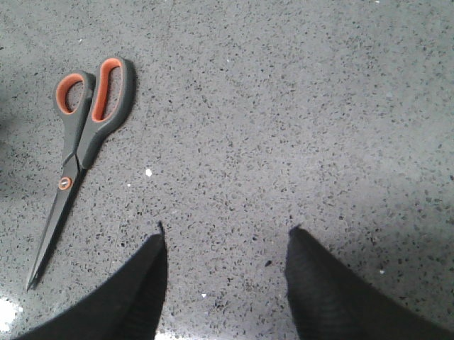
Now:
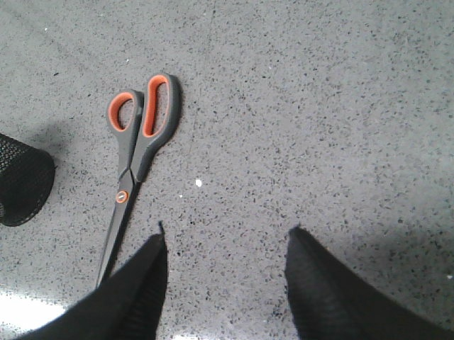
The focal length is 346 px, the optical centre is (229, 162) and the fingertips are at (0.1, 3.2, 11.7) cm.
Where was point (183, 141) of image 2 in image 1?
[135, 128]
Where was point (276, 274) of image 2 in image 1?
[220, 266]
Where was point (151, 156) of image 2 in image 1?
[99, 142]
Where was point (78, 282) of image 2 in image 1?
[12, 271]
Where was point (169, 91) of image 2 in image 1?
[122, 75]
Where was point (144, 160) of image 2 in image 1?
[91, 146]
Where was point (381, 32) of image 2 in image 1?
[336, 35]
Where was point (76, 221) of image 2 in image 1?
[13, 207]
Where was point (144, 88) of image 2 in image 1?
[96, 71]
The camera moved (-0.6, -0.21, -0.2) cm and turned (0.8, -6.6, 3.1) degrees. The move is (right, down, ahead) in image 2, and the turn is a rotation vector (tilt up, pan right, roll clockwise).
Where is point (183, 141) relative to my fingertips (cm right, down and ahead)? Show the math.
In image 1: (135, 128)
Lens distortion: small
Without the rotation = (135, 128) rotated by (-0.8, 6.6, -3.1) degrees = (175, 138)
Shift in x = 175 − 183 = -8 px, too small to triangulate
Estimated depth ≈ 29.9 cm
Right of the camera = (x − centre x) × depth ÷ focal length = (183 − 229) × 29.9 ÷ 346 = -4.0 cm
Down from the camera = (y − centre y) × depth ÷ focal length = (141 − 162) × 29.9 ÷ 346 = -1.8 cm
From the fingertips = (right, down, depth) − fingertips = (-4.0, -1.8, 29.9) − (0.1, 3.2, 11.7) = (-4.1, -5.0, 18.2) cm
Between the fingers? no
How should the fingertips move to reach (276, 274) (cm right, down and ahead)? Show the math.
In image 1: (220, 266)
Lens distortion: small, but the parallax is too slight for a reliable depth
Estimated depth ≈ 22.5 cm
Right of the camera = (x − centre x) × depth ÷ focal length = (276 − 229) × 22.5 ÷ 346 = 3.1 cm
Down from the camera = (y − centre y) × depth ÷ focal length = (274 − 162) × 22.5 ÷ 346 = 7.3 cm
From the fingertips = (right, down, depth) − fingertips = (3.1, 7.3, 22.5) − (0.1, 3.2, 11.7) = (3.0, 4.1, 10.8) cm
Between the fingers? no
